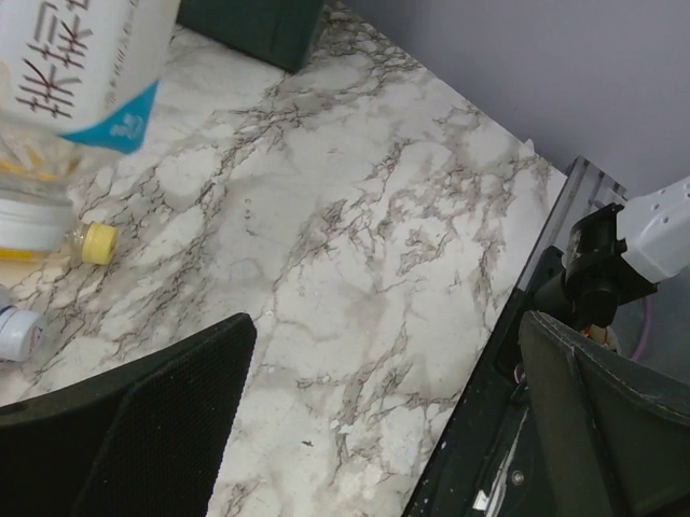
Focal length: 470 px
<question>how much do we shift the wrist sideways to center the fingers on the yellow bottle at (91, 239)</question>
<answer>left: 22.4 cm</answer>
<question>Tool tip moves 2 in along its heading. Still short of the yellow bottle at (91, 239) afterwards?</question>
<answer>yes</answer>
